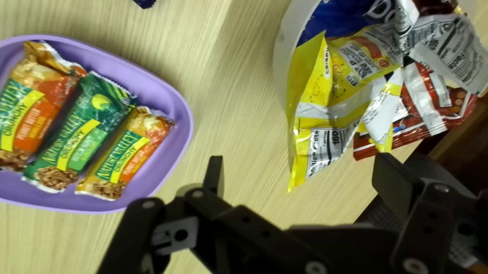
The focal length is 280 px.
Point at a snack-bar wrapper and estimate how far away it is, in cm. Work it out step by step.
Position in the image: (143, 132)
Endpoints: (110, 146), (139, 168)
Span in the image = sqrt((139 - 110)**2 + (168 - 146)**2) = 36 px
True span ~ 3.9 cm
Distance = focal length * true span / span in the image = 280 * 3.9 / 36 = 30.3 cm
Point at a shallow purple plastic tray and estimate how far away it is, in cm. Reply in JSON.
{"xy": [160, 96], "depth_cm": 29.1}
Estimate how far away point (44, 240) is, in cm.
36.9
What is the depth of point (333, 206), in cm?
55.7
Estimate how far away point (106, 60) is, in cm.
25.5
